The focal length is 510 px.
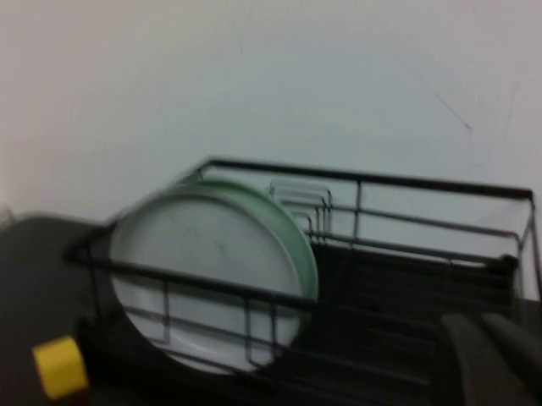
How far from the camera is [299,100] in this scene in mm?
630

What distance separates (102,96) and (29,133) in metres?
0.17

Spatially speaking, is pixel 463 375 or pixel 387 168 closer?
pixel 463 375

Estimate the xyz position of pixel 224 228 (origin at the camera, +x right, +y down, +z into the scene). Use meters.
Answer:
(-0.039, 0.013, 0.452)

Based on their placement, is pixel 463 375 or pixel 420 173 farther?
pixel 420 173

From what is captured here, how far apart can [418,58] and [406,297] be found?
0.882ft

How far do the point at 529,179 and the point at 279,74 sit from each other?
0.32 metres

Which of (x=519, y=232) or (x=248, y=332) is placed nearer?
(x=248, y=332)

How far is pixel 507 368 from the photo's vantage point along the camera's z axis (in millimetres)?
91

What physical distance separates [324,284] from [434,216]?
16.7 centimetres

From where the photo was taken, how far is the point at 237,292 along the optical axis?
16.54 inches

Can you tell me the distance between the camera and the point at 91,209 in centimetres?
83.2

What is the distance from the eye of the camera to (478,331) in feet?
0.34

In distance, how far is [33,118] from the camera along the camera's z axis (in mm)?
790

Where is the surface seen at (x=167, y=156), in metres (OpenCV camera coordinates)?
(-0.146, -0.083, 0.736)

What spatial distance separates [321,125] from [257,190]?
231mm

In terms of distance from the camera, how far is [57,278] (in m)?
0.61

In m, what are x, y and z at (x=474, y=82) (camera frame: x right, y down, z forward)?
(0.220, -0.142, 0.557)

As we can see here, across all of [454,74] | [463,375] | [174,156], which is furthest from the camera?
[174,156]

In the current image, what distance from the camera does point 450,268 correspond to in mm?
652

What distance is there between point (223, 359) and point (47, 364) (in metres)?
0.15

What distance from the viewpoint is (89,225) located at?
0.72 meters

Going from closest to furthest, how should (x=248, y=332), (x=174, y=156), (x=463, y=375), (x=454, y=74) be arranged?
(x=463, y=375) → (x=248, y=332) → (x=454, y=74) → (x=174, y=156)
